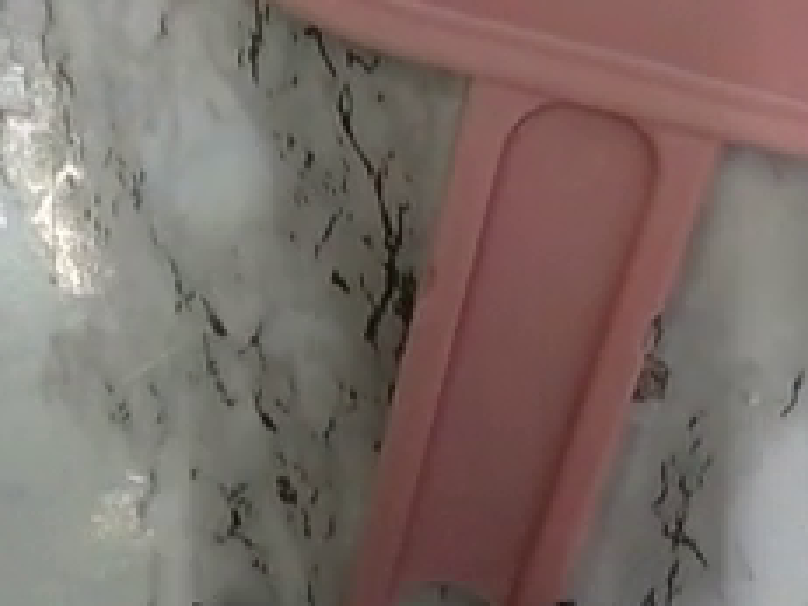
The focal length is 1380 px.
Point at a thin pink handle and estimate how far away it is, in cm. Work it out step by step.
Pixel: (571, 208)
Edge pixels: (389, 429), (599, 483)
Size in the image = √((599 - 389)² + (483 - 429)²) = 217 px
Actual size ≈ 2.2 cm
Distance from the camera = focal length × actual size / size in the image = 1380 × 2.2 / 217 = 14.0 cm
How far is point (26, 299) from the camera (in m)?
0.136
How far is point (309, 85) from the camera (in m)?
0.126
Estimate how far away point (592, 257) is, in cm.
13.0
